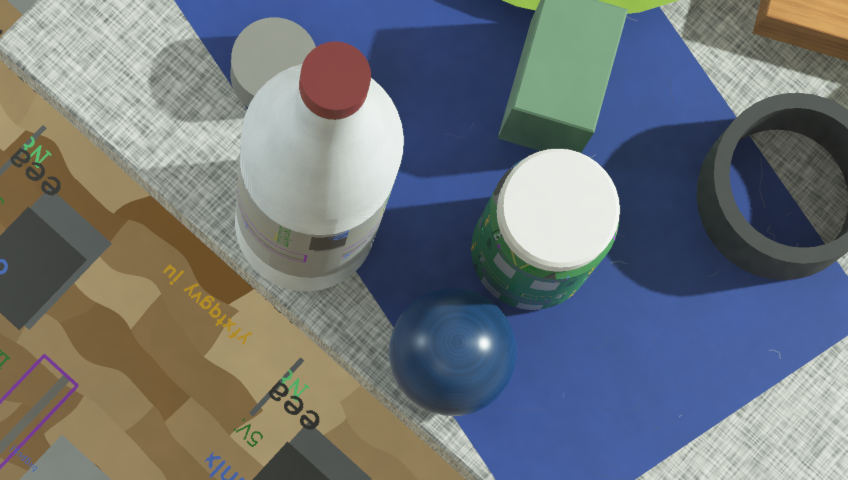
Comparing the block near 563,74 and the bottle near 316,169, the smaller distance from the camera belongs to the bottle.
The estimated distance from the ball near 452,352 to the bottle near 316,169 is 18 cm.
The surface at 258,57 sits 136 cm from the camera.
The surface at 829,254 has a depth from the camera of 135 cm.
The estimated depth of the ball near 452,352 from the camera is 131 cm.
The picture puts the surface at 136,67 at a depth of 139 cm.
The camera depth at the surface at 347,255 is 130 cm.
In this image, the depth of the surface at 431,389 is roughly 131 cm.
